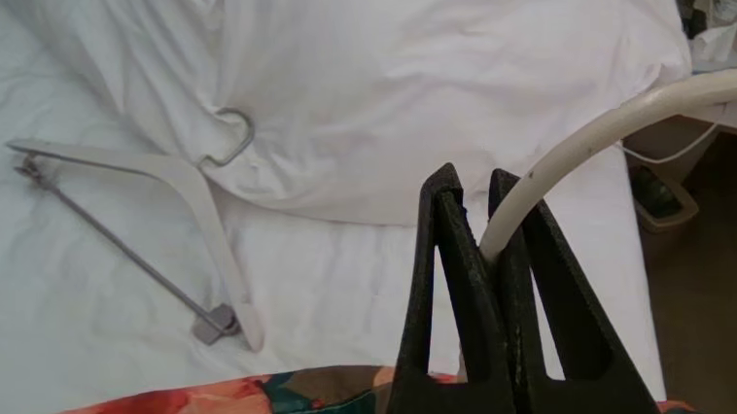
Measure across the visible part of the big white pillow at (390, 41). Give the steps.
True span ≈ 98.4 cm
Edge pixels: (47, 41), (684, 41)
Apparent span = 684 − 47 = 637 px
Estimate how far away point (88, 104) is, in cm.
93.3
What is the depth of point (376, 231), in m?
0.894
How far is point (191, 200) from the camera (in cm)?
80.3
